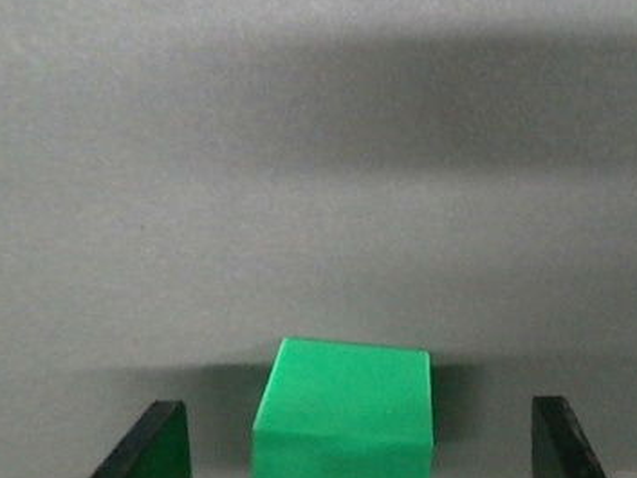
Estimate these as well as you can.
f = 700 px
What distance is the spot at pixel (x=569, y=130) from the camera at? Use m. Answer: Approx. 0.138 m
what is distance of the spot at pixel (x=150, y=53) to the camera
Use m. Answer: Approx. 0.144 m
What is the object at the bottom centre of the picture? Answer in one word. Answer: Cube
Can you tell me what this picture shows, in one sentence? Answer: A bright green block sits on a plain grey surface between two dark gripper fingers at the bottom of the view, with soft shadows across the surface.
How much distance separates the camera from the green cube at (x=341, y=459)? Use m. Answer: Approx. 0.136 m
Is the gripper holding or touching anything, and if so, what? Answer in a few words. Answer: Nothing, its fingers look open
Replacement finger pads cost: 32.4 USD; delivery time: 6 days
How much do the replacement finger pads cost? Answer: The replacement finger pads cost 32.4 USD.
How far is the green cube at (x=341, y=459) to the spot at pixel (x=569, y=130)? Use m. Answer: Approx. 0.079 m
